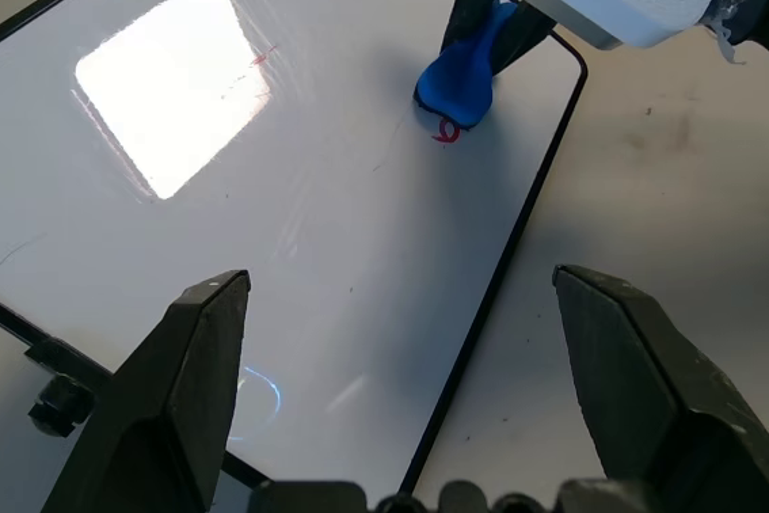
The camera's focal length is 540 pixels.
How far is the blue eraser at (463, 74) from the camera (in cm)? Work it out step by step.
Physical span ≈ 5.9 cm
Opposite edges: (442, 116), (502, 1)
Span in pixels = √((502 - 442)² + (116 - 1)²) = 130 px
Distance = focal length · physical span / span in pixels = 540 · 5.9 / 130 = 24.5 cm
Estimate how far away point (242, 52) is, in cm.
23.1
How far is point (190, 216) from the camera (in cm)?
19.6
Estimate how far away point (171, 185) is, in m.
0.198
